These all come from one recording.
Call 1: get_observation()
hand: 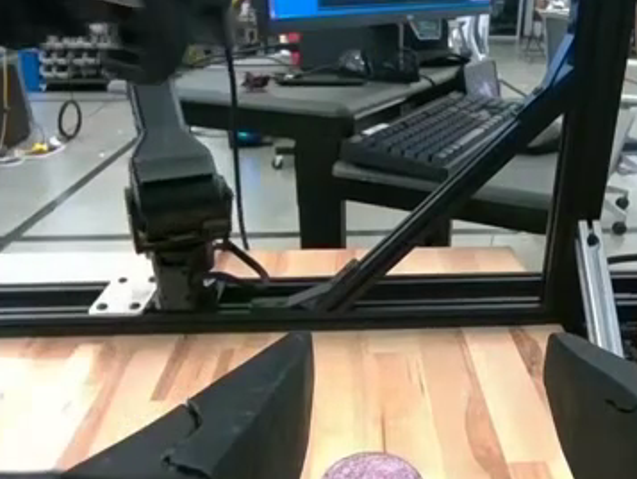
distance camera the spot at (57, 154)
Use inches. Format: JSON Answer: {"value_in": 164}
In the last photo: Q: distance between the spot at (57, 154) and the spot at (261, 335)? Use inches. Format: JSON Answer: {"value_in": 161}
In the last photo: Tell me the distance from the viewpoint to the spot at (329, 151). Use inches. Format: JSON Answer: {"value_in": 32}
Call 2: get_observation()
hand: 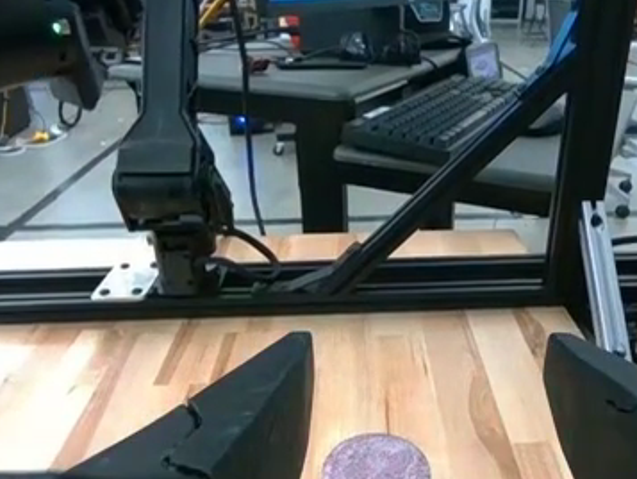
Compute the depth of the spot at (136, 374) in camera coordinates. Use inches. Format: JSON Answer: {"value_in": 19}
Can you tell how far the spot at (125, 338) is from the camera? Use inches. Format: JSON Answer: {"value_in": 21}
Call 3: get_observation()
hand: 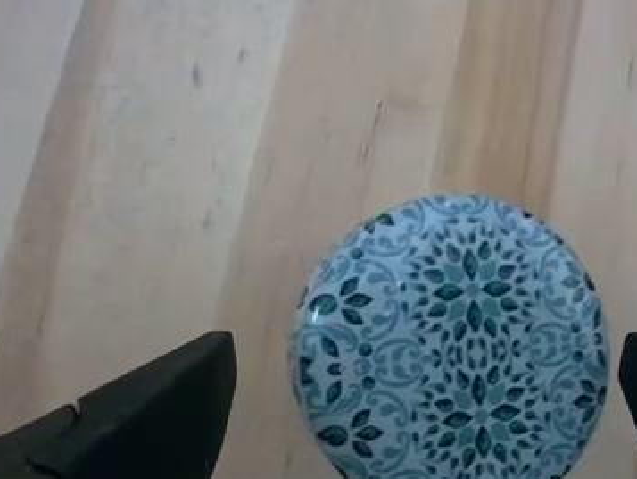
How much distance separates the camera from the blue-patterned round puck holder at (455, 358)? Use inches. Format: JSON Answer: {"value_in": 4}
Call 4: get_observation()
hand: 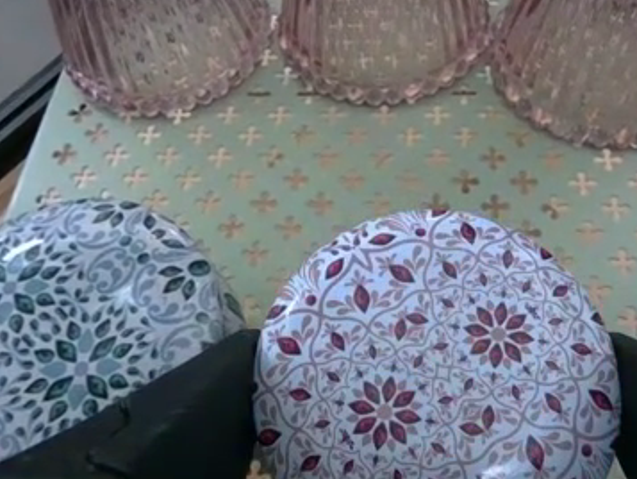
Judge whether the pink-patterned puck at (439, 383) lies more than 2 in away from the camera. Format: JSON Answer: {"value": true}
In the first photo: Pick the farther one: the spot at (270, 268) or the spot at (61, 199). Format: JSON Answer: {"value": "spot at (61, 199)"}
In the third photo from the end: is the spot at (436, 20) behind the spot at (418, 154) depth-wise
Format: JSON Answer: {"value": true}
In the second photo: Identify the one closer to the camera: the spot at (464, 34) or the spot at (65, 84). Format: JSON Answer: {"value": "spot at (65, 84)"}
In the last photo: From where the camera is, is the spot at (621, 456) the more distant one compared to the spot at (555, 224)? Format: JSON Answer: {"value": false}
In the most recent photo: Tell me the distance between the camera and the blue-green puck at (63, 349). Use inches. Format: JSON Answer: {"value_in": 4}
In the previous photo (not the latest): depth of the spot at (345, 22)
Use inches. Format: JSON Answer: {"value_in": 6}
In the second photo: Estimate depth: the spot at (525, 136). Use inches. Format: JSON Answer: {"value_in": 31}
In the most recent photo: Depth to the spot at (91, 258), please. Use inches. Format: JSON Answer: {"value_in": 4}
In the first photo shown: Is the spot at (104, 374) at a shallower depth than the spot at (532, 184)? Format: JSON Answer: {"value": true}
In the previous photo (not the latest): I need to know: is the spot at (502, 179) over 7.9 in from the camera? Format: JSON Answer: {"value": false}
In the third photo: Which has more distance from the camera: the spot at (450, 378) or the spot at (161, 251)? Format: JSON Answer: {"value": "spot at (161, 251)"}
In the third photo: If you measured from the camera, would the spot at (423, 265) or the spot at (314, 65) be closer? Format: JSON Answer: {"value": "spot at (423, 265)"}
